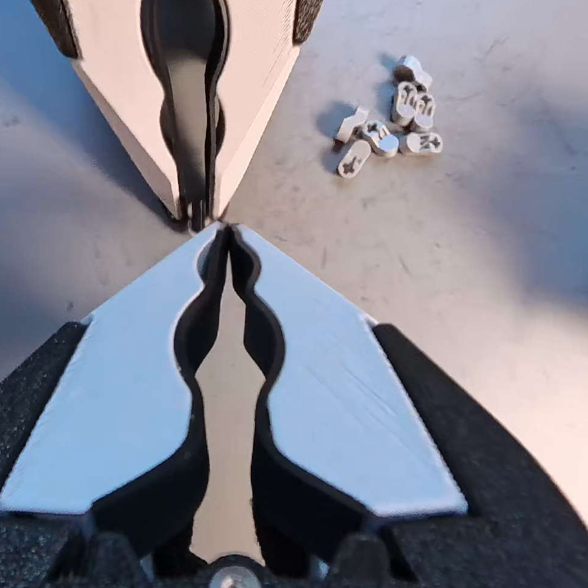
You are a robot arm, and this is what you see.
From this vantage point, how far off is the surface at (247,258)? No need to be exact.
about 0.12 meters
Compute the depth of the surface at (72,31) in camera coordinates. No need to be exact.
about 0.12 meters
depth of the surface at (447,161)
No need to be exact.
about 0.20 meters
